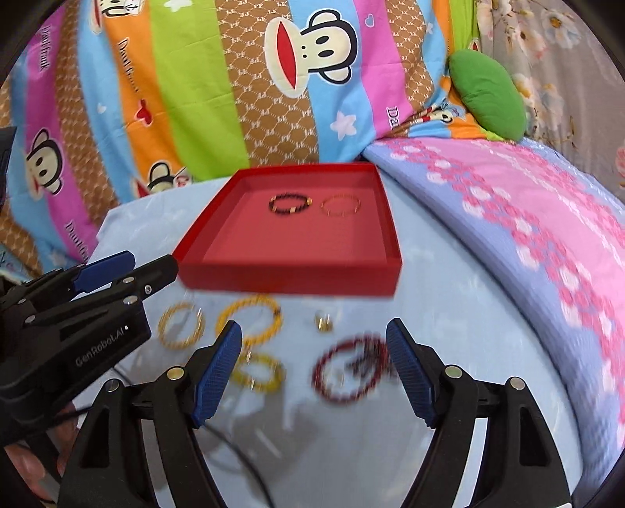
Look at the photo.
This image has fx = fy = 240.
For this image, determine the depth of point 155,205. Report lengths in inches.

16.5

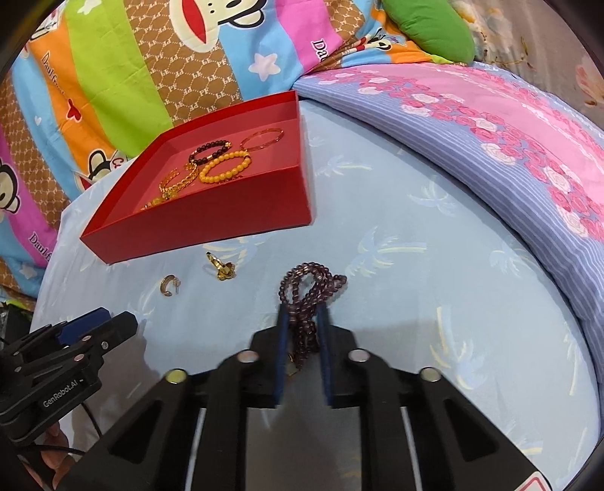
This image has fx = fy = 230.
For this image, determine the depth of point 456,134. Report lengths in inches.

6.4

